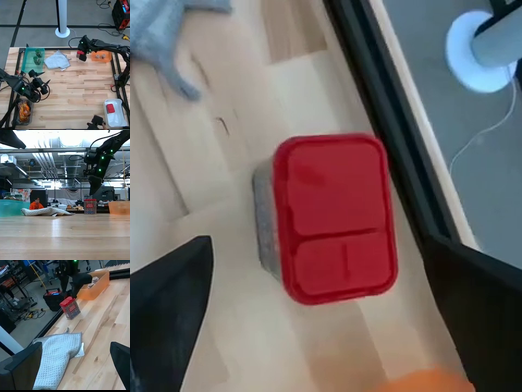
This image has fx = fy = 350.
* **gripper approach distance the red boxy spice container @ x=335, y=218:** 3.1 cm
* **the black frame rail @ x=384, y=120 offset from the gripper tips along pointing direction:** 13.6 cm
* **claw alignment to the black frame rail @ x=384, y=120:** Right 4.7 cm, up 2.0 cm
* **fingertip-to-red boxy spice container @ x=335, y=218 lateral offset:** Right 0.5 cm
